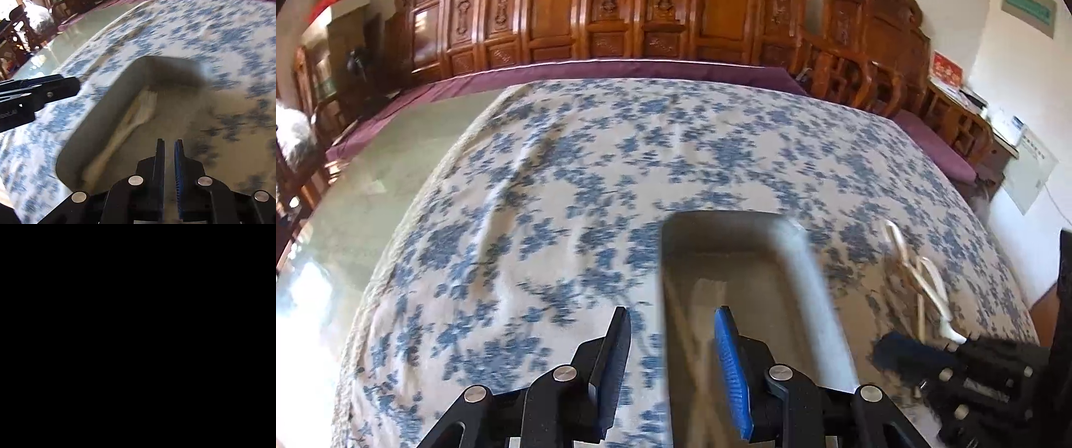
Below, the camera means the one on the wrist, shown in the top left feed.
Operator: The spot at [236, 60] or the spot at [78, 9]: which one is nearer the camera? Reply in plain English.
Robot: The spot at [236, 60], by the look of it.
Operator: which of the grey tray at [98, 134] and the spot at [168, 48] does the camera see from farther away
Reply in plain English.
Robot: The spot at [168, 48] sits farther back.
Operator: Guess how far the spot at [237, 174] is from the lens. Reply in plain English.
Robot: 16.2 cm or so.
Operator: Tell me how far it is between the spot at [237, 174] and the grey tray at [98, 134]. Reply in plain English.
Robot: About 17.7 cm apart.
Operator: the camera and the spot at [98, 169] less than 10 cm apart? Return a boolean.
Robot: false
